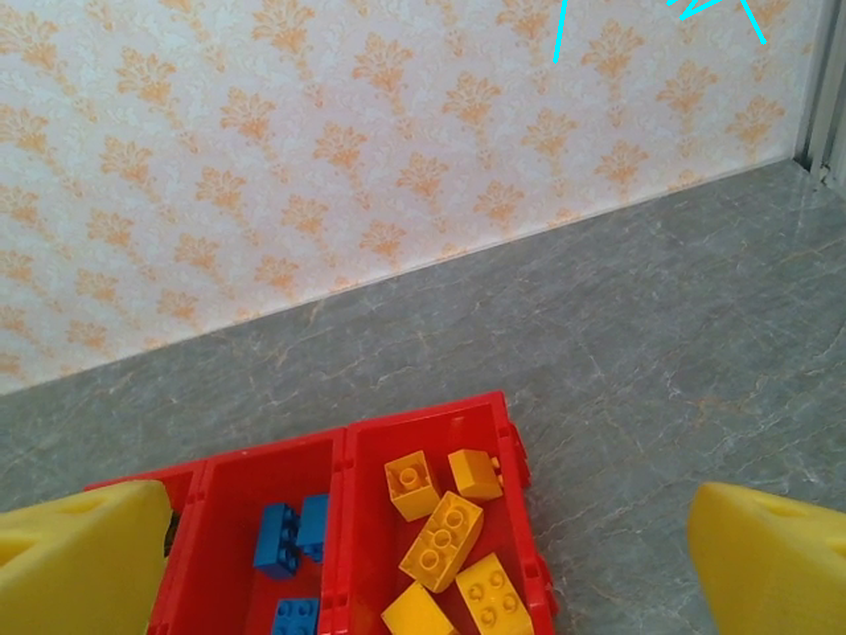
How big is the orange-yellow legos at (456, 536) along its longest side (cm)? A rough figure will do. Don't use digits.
Six centimetres.
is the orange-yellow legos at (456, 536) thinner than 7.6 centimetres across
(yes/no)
Yes.
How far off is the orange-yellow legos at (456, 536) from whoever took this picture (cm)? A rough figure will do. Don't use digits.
Thirty-six centimetres.
